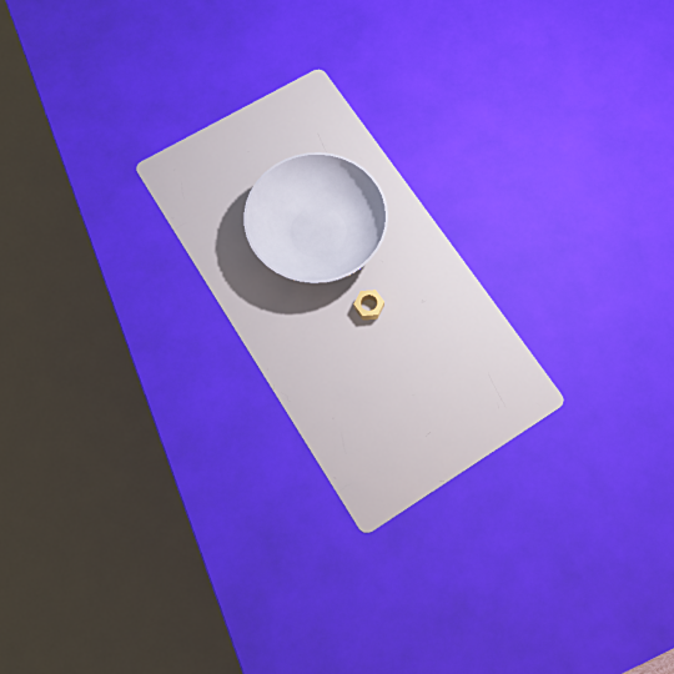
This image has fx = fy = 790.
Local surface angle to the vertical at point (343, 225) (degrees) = 88°
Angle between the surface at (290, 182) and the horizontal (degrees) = 47°
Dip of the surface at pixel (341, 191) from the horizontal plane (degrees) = 37°
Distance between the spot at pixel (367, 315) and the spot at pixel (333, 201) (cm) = 16 cm
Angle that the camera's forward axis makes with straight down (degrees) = 18°
